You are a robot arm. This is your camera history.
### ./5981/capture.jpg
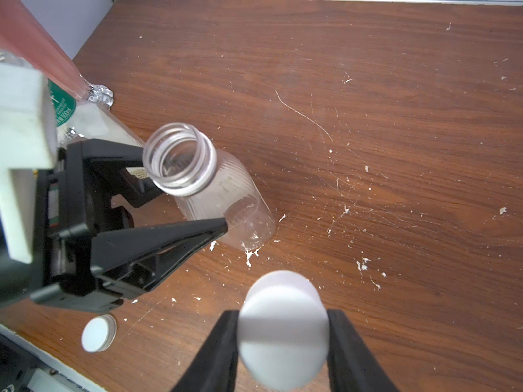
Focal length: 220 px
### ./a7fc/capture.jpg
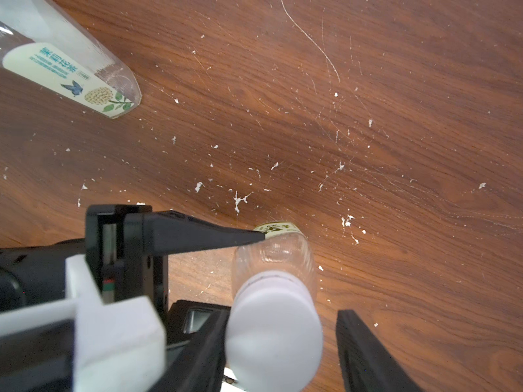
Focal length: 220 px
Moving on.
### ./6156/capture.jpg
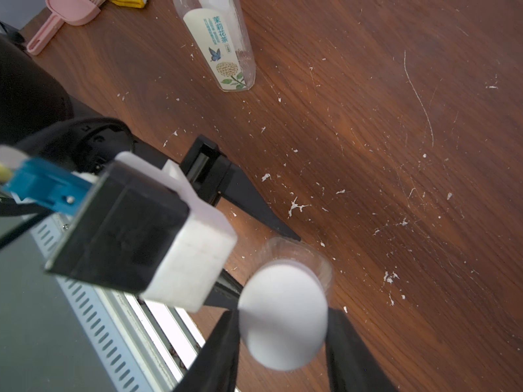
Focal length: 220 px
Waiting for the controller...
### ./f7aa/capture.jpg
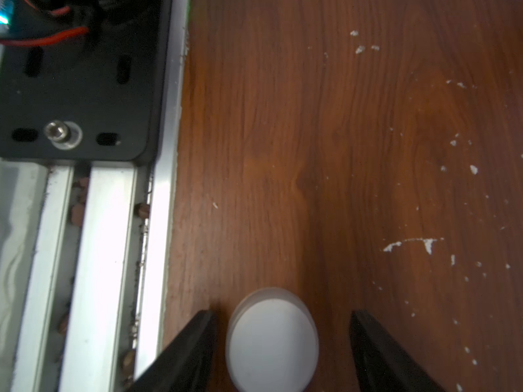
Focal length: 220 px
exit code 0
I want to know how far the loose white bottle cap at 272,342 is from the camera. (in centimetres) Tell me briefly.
The camera is 9cm from the loose white bottle cap at 272,342.
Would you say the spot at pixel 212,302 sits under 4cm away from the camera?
no
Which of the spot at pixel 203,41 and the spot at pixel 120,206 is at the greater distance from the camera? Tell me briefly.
The spot at pixel 203,41, it's more distant.
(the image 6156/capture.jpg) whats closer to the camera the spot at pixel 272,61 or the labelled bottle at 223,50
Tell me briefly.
That's the labelled bottle at 223,50.
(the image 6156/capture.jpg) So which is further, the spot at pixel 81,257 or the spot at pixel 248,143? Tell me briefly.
That would be the spot at pixel 248,143.
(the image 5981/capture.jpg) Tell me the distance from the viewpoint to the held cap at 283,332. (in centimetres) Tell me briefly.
Close to 9cm.
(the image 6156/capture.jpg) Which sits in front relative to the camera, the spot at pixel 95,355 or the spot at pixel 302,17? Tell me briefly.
The spot at pixel 95,355 sits closer.
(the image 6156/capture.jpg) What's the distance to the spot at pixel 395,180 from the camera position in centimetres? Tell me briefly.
Depth: 29cm.
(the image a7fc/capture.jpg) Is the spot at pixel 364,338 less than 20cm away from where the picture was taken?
yes
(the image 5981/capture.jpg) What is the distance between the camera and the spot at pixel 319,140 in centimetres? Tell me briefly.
Somewhere near 35cm.
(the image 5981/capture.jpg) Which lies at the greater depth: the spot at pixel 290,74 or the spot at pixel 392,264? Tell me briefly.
That would be the spot at pixel 290,74.
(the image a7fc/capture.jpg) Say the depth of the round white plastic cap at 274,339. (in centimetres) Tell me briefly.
It's about 9cm away.
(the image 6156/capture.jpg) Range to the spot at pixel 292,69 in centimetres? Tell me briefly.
I'd estimate 35cm.
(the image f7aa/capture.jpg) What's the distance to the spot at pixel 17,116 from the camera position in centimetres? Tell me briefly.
11cm or so.
